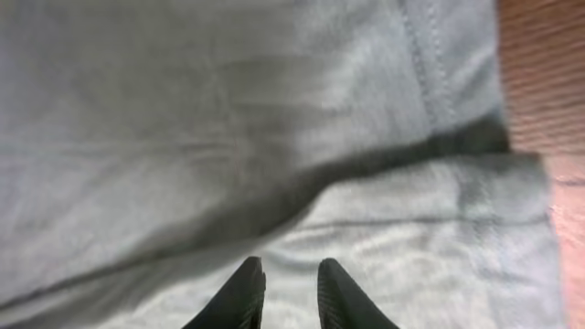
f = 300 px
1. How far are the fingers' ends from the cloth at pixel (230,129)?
The gap from the gripper tips to the cloth at pixel (230,129) is around 2.2 in.
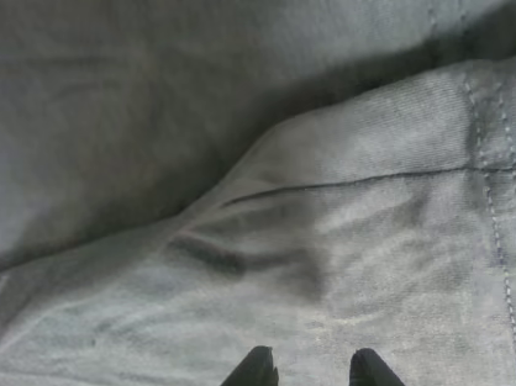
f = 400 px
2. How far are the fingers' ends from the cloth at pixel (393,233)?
The gap from the gripper tips to the cloth at pixel (393,233) is around 1.6 in.
